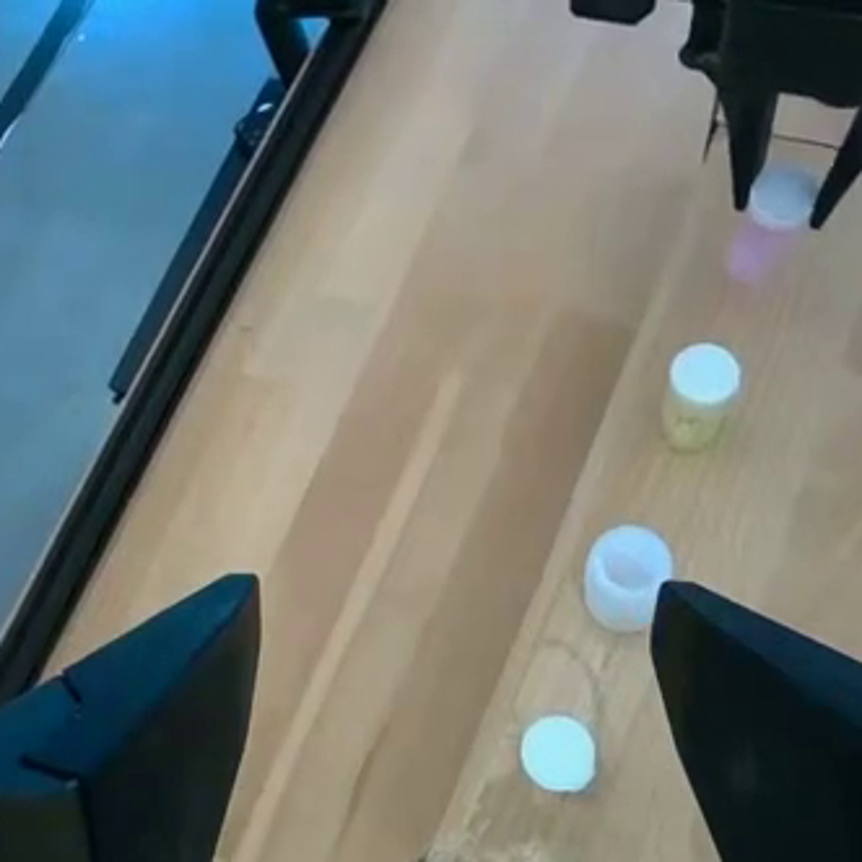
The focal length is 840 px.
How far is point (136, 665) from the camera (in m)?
0.08
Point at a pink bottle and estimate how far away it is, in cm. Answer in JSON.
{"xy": [782, 190], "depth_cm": 34.5}
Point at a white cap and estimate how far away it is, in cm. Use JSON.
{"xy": [559, 743], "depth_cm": 30.4}
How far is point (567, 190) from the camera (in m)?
0.50
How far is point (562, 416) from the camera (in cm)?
45.7
